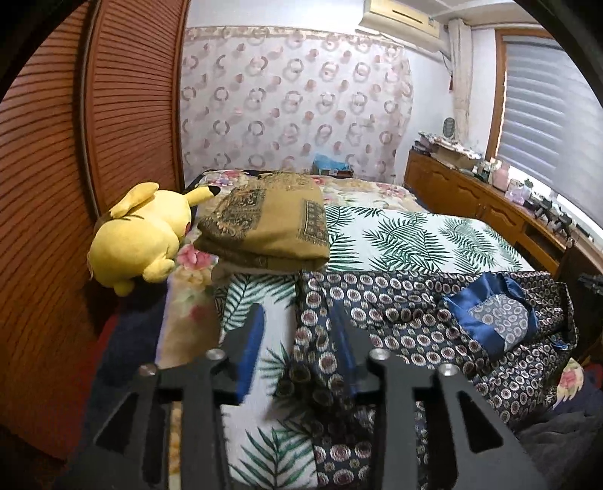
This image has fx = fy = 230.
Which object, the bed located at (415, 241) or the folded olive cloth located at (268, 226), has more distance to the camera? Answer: the bed
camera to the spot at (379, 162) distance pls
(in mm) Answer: 2098 mm
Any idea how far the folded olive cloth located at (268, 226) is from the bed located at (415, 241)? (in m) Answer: 0.278 m
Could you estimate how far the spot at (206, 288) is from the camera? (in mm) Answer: 551 mm
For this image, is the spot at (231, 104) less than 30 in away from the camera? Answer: no
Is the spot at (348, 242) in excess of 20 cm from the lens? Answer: yes
